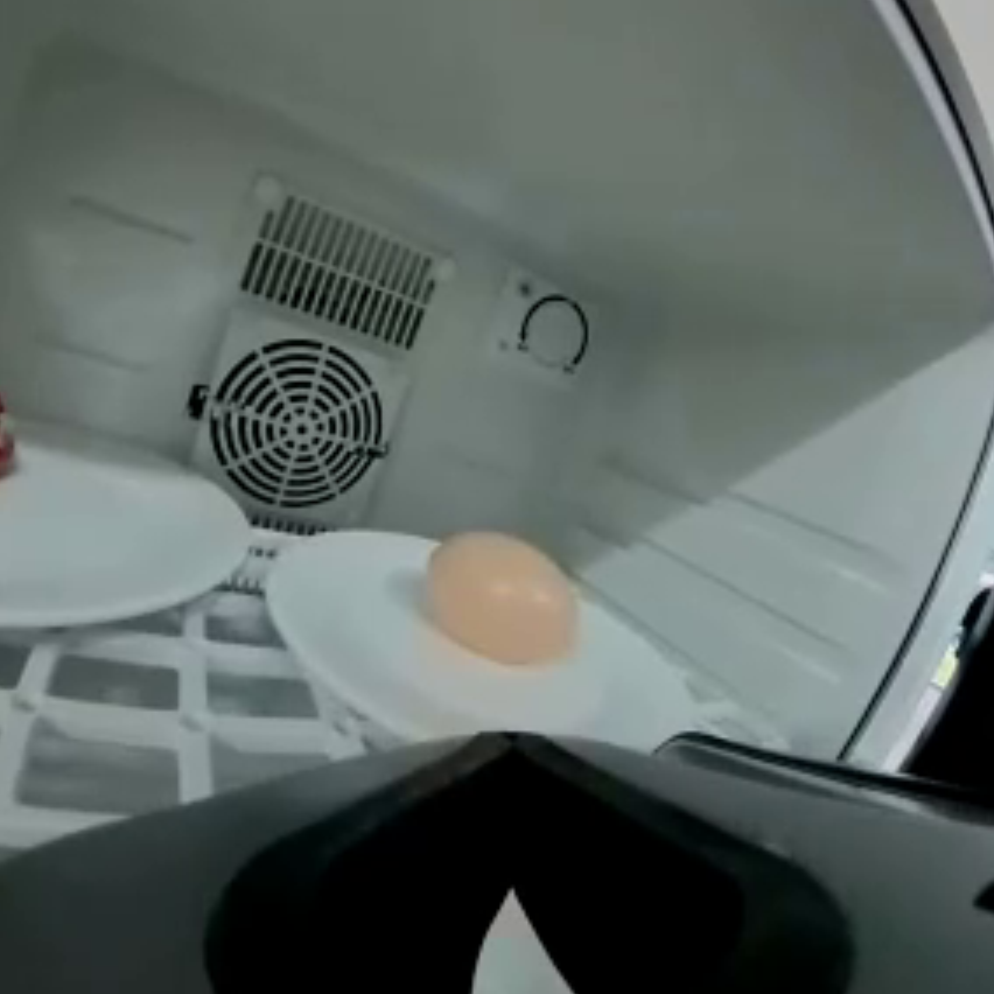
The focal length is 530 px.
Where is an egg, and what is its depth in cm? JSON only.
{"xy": [498, 596], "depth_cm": 16.8}
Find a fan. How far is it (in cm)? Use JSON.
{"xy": [299, 425], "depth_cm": 22.7}
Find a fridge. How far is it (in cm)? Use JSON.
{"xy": [439, 15], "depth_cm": 11.3}
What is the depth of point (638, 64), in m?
0.114
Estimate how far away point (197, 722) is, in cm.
9.9
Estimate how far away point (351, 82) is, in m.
0.156
